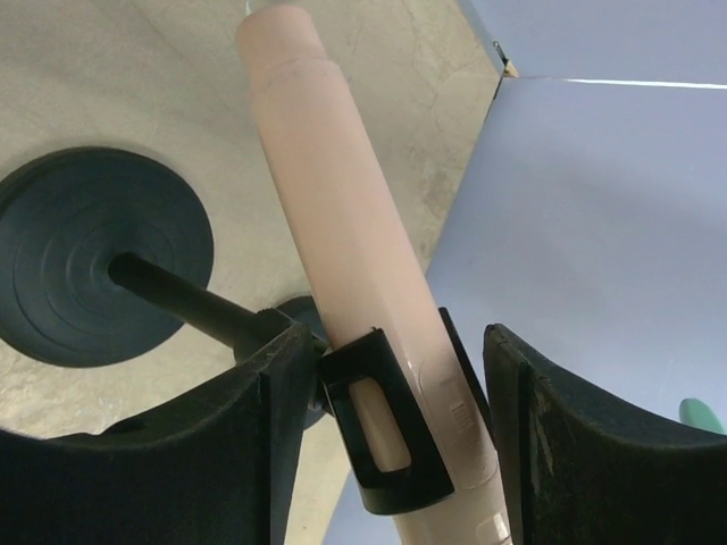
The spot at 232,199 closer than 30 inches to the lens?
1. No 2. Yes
2. Yes

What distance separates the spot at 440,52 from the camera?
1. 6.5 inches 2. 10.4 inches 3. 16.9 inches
3. 16.9 inches

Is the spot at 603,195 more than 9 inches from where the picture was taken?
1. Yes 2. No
1. Yes

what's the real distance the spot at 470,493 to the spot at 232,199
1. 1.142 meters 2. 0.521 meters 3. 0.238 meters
3. 0.238 meters

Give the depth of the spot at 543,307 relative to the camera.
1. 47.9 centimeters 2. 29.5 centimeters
1. 47.9 centimeters

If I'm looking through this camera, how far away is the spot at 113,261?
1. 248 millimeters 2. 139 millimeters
1. 248 millimeters

